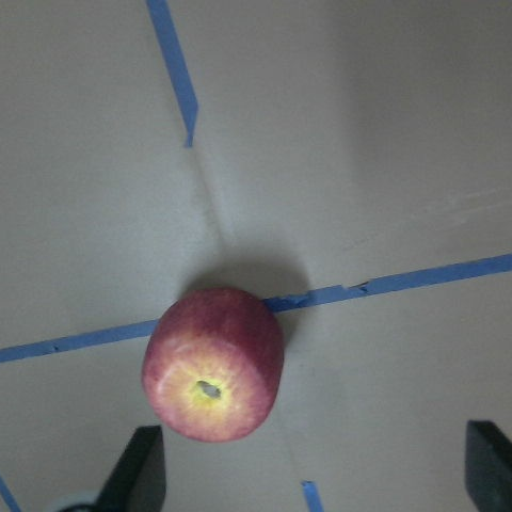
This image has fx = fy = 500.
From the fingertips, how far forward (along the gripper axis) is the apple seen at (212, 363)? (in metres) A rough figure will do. 0.08 metres
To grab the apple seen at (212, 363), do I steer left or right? left
